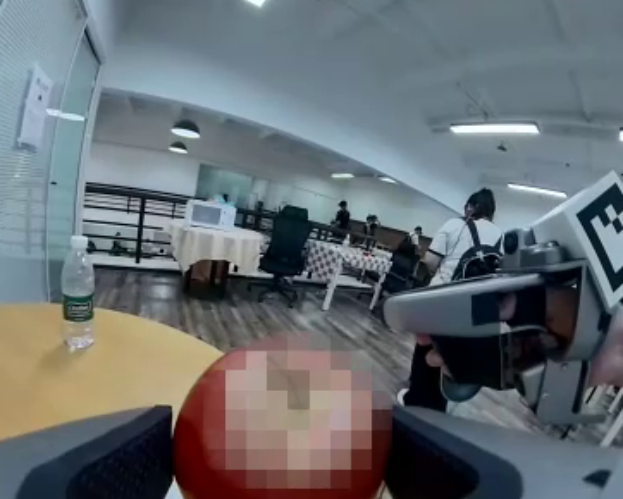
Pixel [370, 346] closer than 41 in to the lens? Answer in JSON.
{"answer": false}
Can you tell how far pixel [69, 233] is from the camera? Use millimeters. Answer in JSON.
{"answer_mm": 1985}
